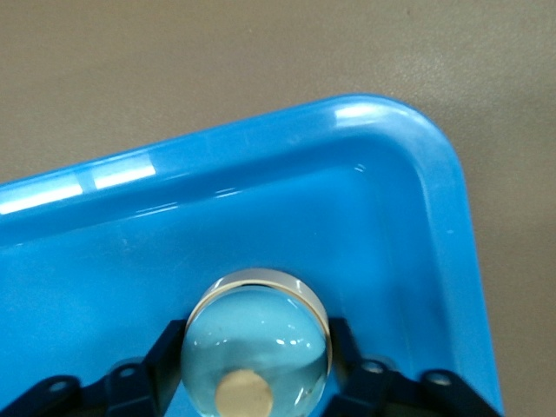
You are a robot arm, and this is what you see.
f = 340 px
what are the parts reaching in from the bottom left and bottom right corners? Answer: black gripper fingers
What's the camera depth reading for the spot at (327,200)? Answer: 14.3 centimeters, roughly.
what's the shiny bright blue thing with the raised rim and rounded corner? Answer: a blue plastic tray
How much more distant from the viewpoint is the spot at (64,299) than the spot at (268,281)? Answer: 2.2 centimeters, approximately.
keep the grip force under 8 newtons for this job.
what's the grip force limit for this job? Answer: the grip force should stay under 8 newtons.
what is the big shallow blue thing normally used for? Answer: holding or carrying items
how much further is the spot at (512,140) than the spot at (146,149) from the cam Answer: My estimate is 2.2 centimeters.
